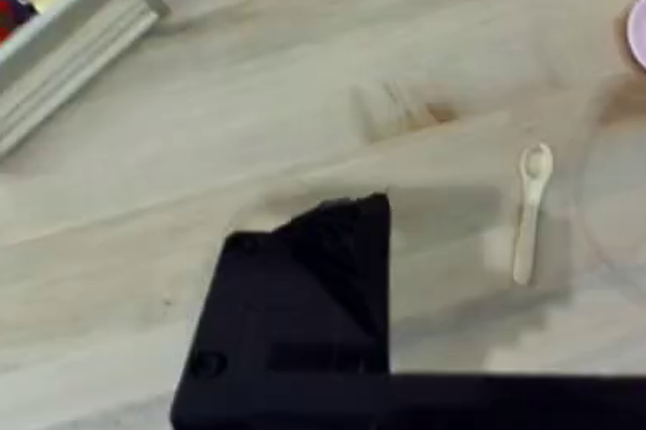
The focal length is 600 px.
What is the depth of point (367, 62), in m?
0.473
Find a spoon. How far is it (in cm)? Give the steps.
Position in the image: (535, 162)
Opposite edges: (519, 283), (539, 144)
Size in pixels = √((539 - 519)² + (283 - 144)²) = 140 px
Actual size ≈ 11.0 cm
Distance from the camera = focal length × actual size / size in pixels = 600 × 11.0 / 140 = 47.1 cm
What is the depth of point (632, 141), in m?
0.473
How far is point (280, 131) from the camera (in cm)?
46.5
